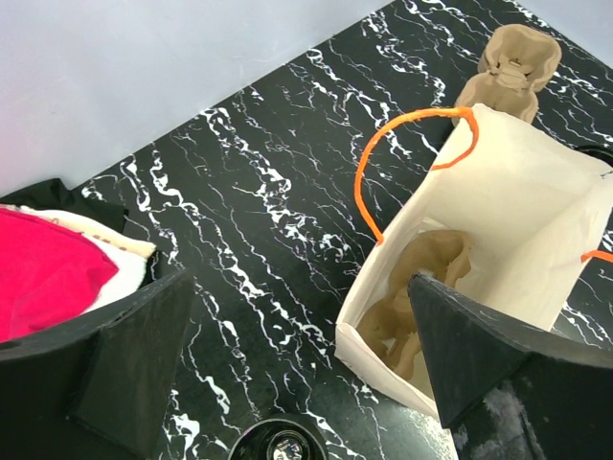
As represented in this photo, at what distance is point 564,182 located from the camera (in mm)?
298

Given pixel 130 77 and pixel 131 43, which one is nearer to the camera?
pixel 131 43

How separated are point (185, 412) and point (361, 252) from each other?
312 mm

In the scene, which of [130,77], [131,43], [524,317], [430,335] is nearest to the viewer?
[430,335]

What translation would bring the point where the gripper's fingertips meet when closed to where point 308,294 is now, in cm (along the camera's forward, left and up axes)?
(36.7, -0.3, -6.5)

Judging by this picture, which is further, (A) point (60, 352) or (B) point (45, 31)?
(B) point (45, 31)

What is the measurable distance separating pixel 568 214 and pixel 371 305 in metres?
0.262

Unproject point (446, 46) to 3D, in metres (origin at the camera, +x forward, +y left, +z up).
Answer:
(0.667, -0.250, 0.337)

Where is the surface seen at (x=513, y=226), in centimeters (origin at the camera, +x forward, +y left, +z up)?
(38.8, -21.6, 0.7)

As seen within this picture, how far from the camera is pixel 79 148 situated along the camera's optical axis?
549 millimetres

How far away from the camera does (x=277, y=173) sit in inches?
23.18

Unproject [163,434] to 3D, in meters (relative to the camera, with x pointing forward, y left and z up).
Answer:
(0.461, 0.180, -0.250)

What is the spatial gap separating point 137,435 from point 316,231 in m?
0.458

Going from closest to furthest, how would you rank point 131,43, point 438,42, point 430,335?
point 430,335 < point 131,43 < point 438,42

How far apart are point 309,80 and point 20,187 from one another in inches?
18.99

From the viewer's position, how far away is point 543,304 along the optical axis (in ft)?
0.858

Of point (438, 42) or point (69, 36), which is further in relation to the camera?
point (438, 42)

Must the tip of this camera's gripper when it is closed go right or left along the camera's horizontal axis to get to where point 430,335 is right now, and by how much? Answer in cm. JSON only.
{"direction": "right", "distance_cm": 4.4}

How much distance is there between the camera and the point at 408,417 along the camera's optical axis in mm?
454

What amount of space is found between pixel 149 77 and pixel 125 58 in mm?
45

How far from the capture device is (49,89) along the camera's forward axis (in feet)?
1.506

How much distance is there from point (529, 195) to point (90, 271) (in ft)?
1.666

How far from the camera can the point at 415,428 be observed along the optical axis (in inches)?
17.68

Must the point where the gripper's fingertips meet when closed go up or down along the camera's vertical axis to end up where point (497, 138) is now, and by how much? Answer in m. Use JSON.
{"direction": "up", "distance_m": 0.098}

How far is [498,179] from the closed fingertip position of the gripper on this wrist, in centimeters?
27.4

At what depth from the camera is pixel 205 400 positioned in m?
0.473

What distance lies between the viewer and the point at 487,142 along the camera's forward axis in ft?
1.036
